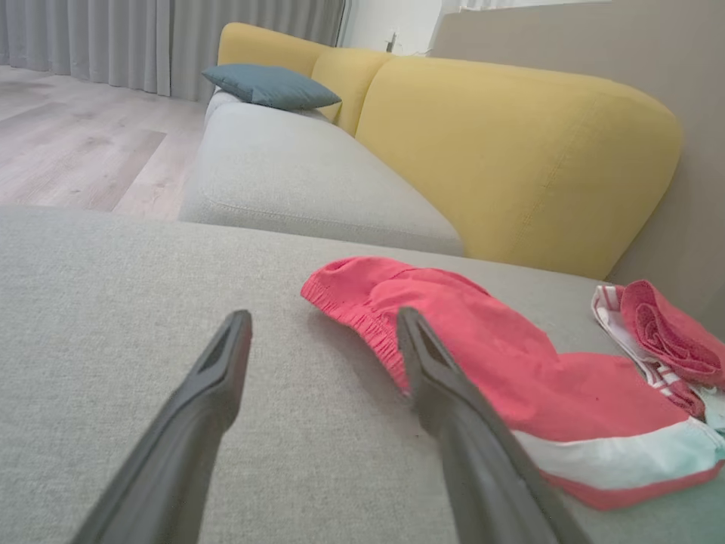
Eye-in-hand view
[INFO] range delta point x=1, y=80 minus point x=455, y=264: 167.2 cm
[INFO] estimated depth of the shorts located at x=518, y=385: 22.5 cm
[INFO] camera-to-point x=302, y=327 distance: 29.6 cm
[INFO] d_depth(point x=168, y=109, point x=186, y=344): 243.0 cm
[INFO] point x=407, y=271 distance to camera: 29.3 cm
